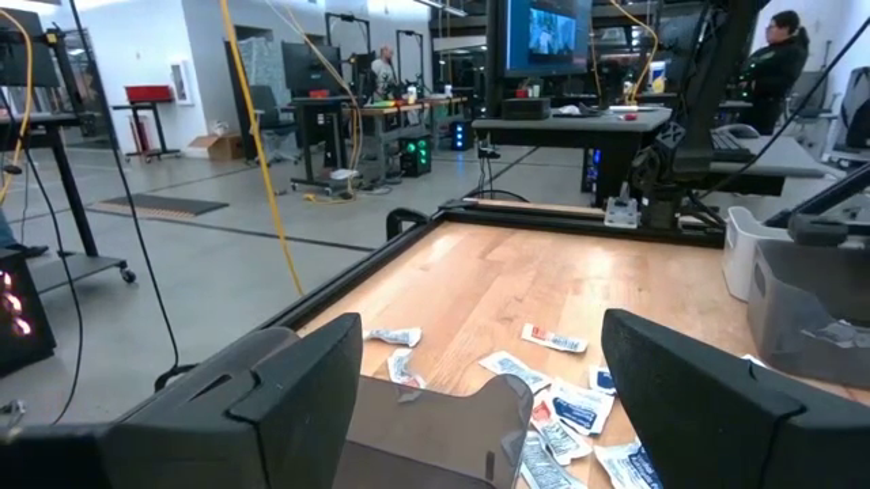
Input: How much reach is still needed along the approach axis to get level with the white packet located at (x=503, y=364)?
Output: 9.5 inches
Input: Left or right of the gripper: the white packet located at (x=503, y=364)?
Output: Right
